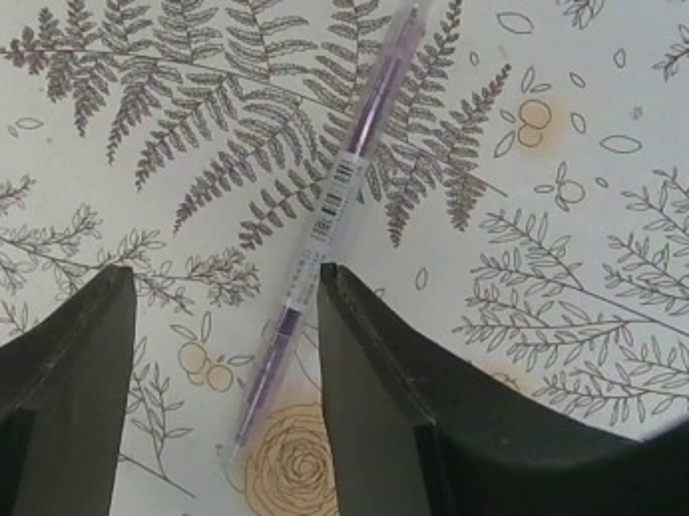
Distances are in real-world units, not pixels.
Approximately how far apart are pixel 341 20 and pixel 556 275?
0.097 m

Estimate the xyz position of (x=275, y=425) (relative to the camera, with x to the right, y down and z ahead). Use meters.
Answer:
(-0.021, 0.050, 0.242)

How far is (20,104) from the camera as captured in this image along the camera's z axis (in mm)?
239

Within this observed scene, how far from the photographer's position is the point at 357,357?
4.12 inches

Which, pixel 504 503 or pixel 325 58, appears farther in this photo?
pixel 325 58

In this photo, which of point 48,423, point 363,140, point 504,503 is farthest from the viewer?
point 363,140

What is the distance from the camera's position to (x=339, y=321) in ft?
0.400

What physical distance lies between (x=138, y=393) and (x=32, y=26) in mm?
122

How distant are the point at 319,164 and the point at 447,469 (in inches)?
6.96

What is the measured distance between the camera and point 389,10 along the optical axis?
230 millimetres

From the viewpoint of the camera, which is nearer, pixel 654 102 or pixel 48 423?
pixel 48 423

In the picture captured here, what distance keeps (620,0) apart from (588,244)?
0.069 metres

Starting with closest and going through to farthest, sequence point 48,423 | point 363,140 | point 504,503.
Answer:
1. point 504,503
2. point 48,423
3. point 363,140

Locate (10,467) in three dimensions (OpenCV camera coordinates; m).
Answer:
(-0.029, 0.019, 0.068)

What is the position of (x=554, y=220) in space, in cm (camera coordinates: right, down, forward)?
(5.9, -1.1, 23.3)

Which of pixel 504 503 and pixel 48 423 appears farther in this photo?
pixel 48 423

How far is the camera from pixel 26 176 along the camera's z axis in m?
0.241

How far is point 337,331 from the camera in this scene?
12.6cm

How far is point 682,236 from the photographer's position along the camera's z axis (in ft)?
0.758

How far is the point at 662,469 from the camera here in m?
0.040

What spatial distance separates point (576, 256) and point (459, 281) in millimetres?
33

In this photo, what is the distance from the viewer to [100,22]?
0.771ft

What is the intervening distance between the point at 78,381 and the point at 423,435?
44mm
